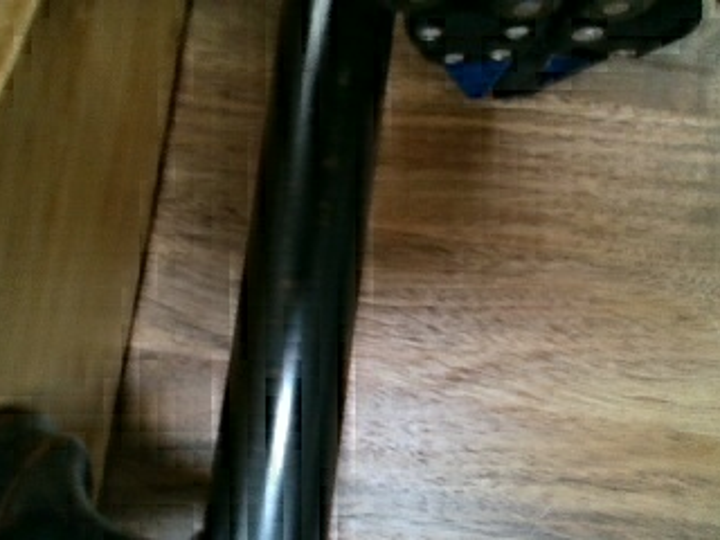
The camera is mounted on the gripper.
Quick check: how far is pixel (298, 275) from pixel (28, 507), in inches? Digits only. 2.2
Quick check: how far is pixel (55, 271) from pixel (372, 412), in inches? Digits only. 3.4
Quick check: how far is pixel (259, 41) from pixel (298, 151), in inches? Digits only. 3.4
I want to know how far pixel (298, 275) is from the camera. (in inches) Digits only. 4.7
